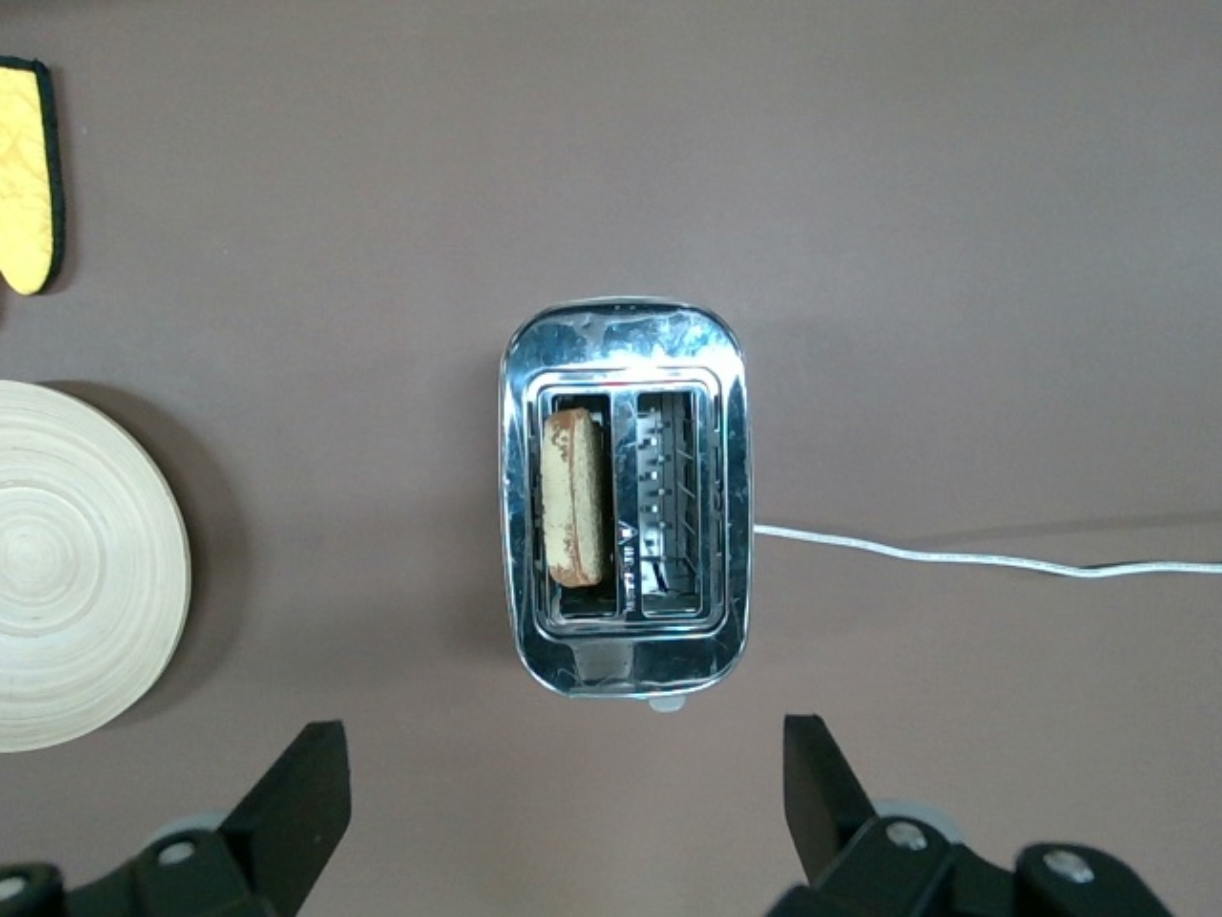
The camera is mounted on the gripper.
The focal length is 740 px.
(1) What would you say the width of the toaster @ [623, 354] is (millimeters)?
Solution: 155
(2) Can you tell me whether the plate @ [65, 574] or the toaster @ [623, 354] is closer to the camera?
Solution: toaster
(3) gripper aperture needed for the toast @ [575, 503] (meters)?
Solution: 0.037
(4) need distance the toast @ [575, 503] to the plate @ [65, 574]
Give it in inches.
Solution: 17.9
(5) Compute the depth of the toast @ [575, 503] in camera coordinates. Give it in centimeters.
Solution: 44.6
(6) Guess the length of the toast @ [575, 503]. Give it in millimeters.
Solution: 109
